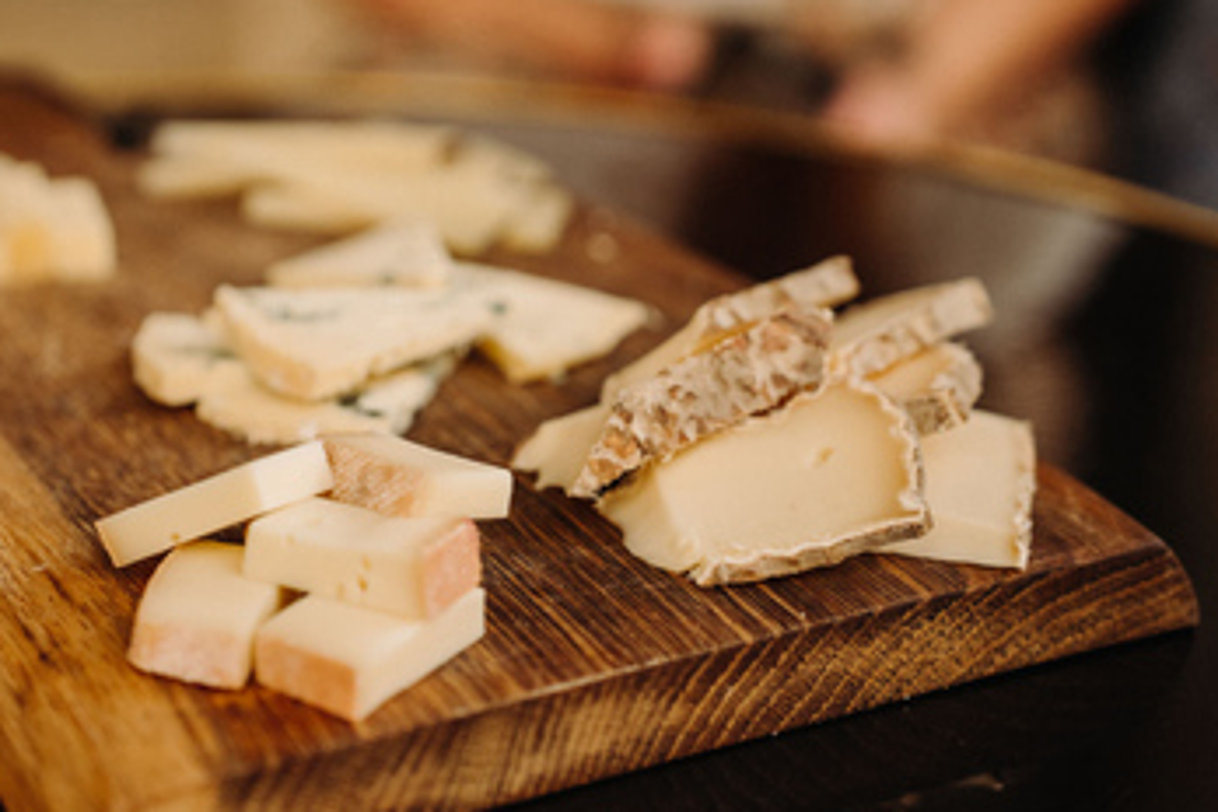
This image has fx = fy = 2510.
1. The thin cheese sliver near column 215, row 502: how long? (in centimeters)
4.6
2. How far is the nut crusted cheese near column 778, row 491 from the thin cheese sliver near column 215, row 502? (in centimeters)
11.6
